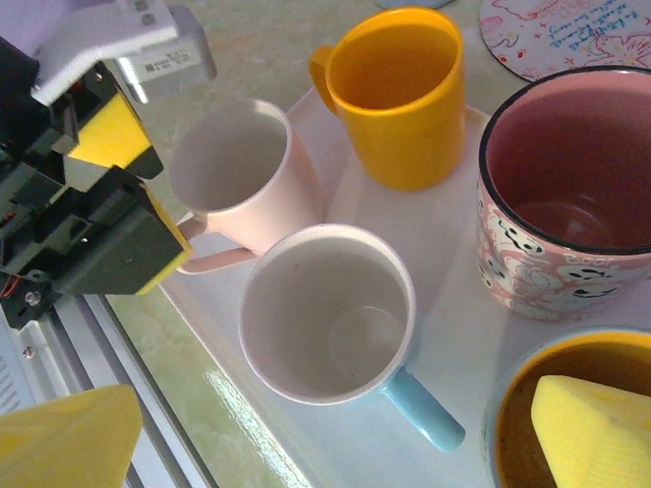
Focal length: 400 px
<question>After trading the spots of the blue handle and the patterned pink mug at 570,203, which way would the blue handle have moved in the picture, left or right?</question>
<answer>Right.</answer>
<question>If the blue handle and the patterned pink mug at 570,203 traded places, would the blue handle end up to the left or right of the patterned pink mug at 570,203?</question>
<answer>Right.</answer>
<question>If a sonar at the camera pinged, whose echo would come back first, the blue handle or the patterned pink mug at 570,203?</question>
<answer>The blue handle.</answer>
